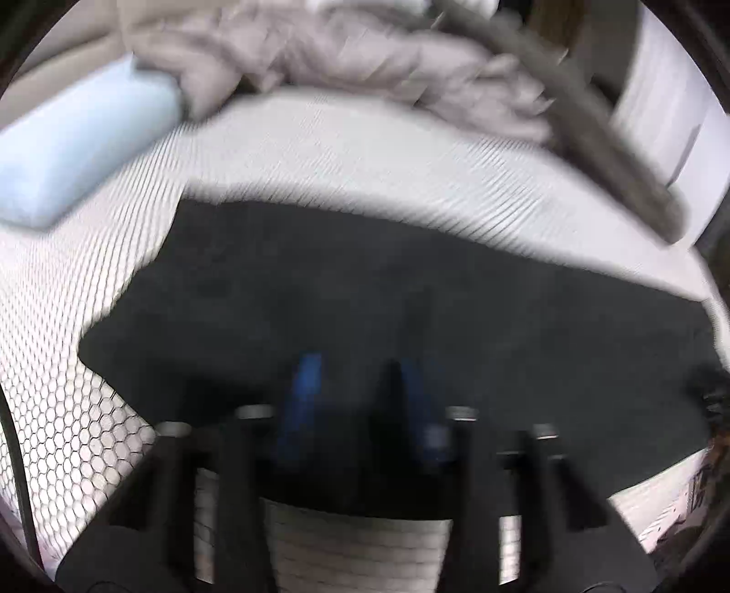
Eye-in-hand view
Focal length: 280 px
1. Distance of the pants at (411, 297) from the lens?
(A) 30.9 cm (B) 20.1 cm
(B) 20.1 cm
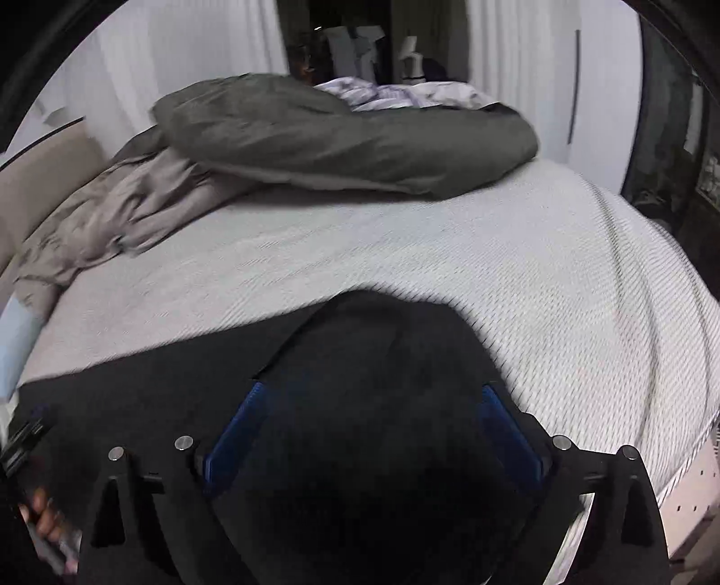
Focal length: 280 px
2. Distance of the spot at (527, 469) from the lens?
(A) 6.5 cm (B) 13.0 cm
(A) 6.5 cm
